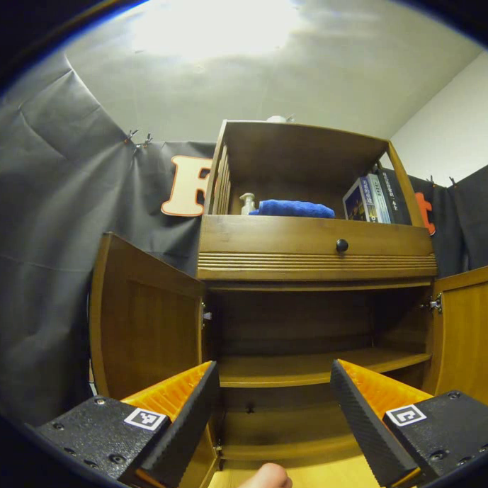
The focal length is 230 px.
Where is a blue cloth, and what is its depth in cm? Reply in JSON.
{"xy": [275, 207], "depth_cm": 47.3}
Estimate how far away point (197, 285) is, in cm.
35.6
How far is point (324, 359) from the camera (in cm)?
57.1
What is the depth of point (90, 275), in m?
0.50
